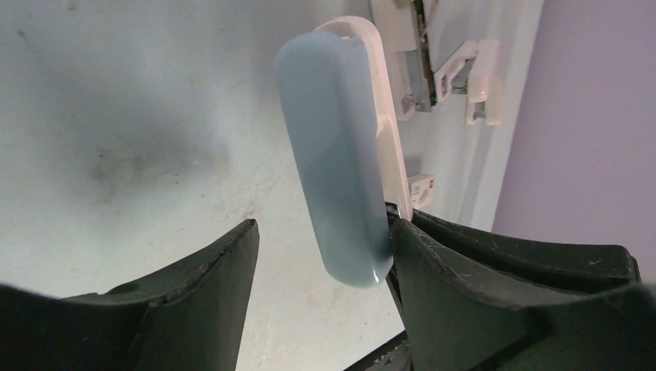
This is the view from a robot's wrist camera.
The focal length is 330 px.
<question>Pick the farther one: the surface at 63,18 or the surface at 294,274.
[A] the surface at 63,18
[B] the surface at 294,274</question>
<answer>B</answer>
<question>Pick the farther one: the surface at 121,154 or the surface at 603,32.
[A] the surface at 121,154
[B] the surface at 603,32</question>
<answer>B</answer>
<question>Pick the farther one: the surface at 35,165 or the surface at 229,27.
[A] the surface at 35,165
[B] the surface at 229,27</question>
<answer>B</answer>
